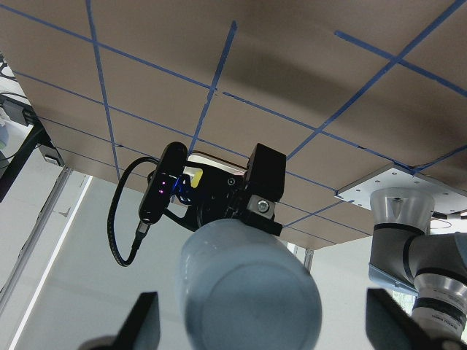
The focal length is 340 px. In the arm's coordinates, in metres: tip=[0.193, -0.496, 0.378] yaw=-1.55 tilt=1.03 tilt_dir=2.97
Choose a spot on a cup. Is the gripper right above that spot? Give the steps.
Cup: pixel (252, 292)
Going straight down, the gripper lands: above the picture
Gap right in the picture ~ -0.004 m
Gap up in the picture ~ 0.004 m
Picture right, in the arm's axes = (cos(yaw), sin(yaw)) = (cos(-1.55), sin(-1.55)) = (0.021, -1.000)
Picture up, in the arm's axes = (-sin(yaw), cos(yaw)) = (1.000, 0.021)
Move = gap right * picture right + gap up * picture up = -0.004 * (0.021, -1.000) + 0.004 * (1.000, 0.021) = (0.004, 0.004) m
Goal = tip + move = (0.193, -0.496) + (0.004, 0.004) = (0.197, -0.492) m
Length of the move = sqrt(0.004**2 + 0.004**2) = 0.006 m
Lined up (within 0.02 m)? 0.006 < 0.02, so yes
